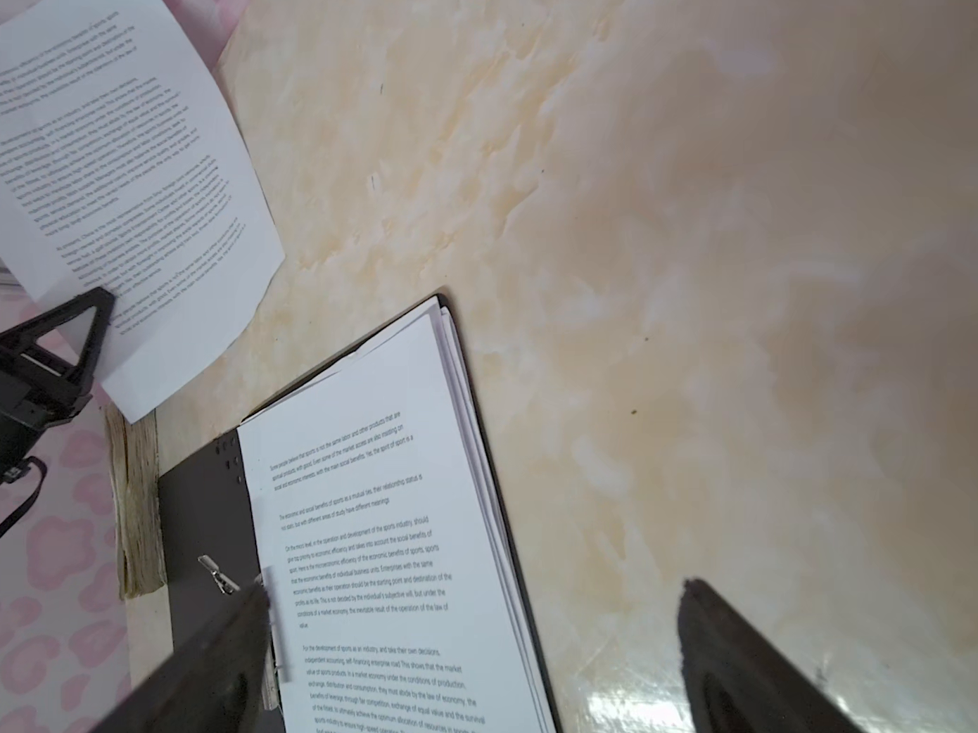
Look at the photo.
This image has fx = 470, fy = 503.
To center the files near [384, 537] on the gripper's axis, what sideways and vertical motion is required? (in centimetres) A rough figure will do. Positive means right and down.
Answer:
(-4, 12)
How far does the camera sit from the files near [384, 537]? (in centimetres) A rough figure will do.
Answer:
25
